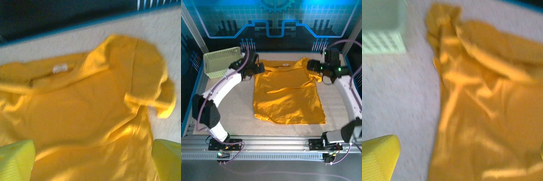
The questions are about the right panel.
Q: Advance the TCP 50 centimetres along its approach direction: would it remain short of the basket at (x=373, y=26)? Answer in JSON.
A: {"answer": false}
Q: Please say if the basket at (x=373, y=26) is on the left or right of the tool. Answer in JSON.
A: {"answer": "left"}
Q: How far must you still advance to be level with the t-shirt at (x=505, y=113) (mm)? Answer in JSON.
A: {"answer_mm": 190}
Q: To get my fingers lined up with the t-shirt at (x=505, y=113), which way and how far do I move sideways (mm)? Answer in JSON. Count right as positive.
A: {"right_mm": 76}
